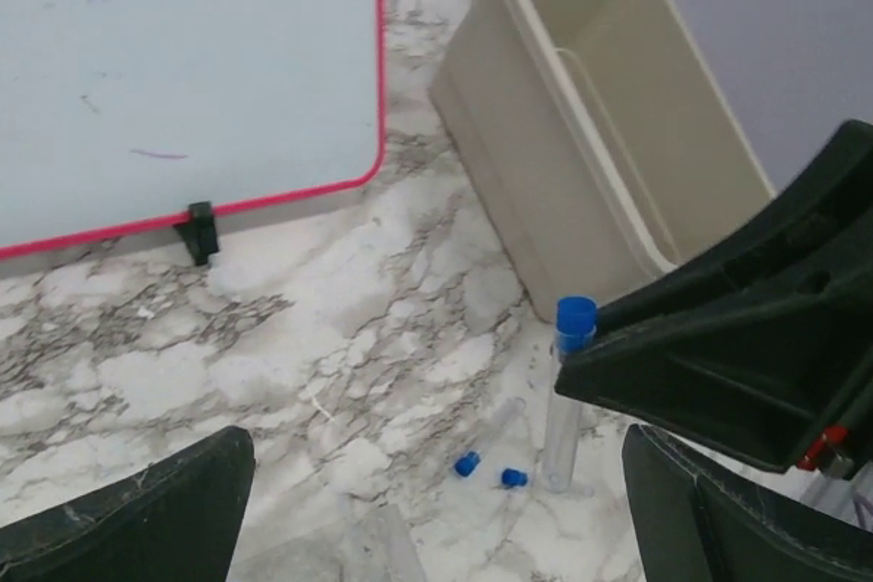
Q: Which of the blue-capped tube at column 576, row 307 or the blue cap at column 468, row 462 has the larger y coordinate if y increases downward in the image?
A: The blue cap
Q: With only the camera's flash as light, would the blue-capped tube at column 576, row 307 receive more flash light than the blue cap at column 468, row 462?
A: Yes
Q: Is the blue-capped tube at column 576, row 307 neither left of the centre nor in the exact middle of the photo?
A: Yes
